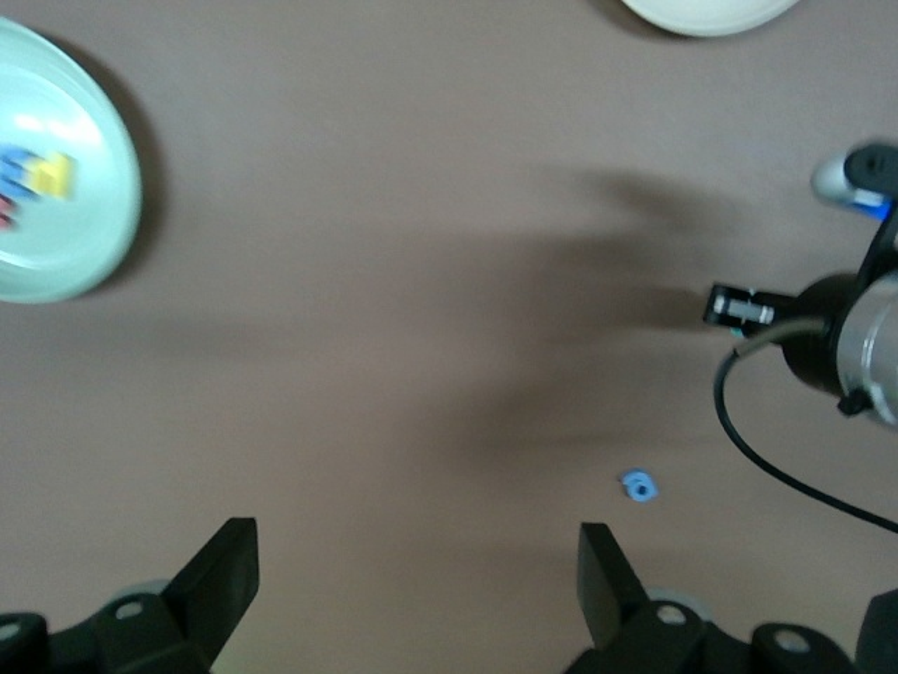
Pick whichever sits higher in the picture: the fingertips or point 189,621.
The fingertips are higher in the picture.
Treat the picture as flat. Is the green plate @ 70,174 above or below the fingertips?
The green plate @ 70,174 appears above the fingertips in the picture.
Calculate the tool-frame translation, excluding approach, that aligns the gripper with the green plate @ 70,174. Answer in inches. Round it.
Go 11 inches left and 7 inches up.
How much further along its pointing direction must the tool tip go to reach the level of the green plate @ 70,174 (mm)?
264 millimetres from the fingertips.
